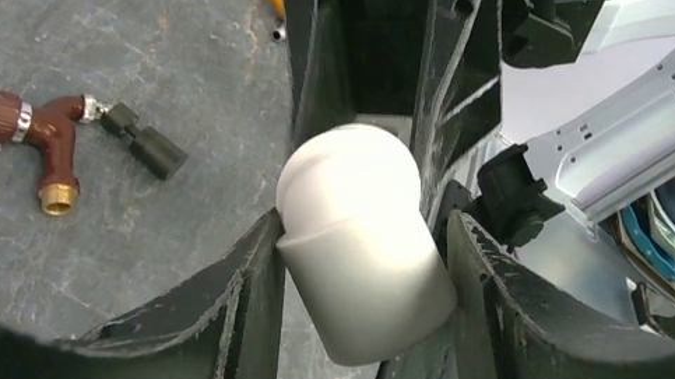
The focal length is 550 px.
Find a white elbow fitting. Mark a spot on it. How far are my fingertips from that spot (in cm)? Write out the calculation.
Where the fingertips would meet: at (372, 224), depth ≈ 14.9 cm
White elbow fitting: at (364, 244), depth ≈ 11.7 cm
Forward = object depth − fingertip depth = 11.7 − 14.9 = -3.2 cm
Right of the fingertips ≈ -0.1 cm
Down from the fingertips ≈ 0.0 cm
Straight-line distance = √(forward² + right² + down²) = √((-3.2)² + (-0.1)² + 0.0²) = 3.2 cm
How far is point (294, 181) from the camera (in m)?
0.132
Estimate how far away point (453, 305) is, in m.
0.125
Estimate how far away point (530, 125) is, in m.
0.899
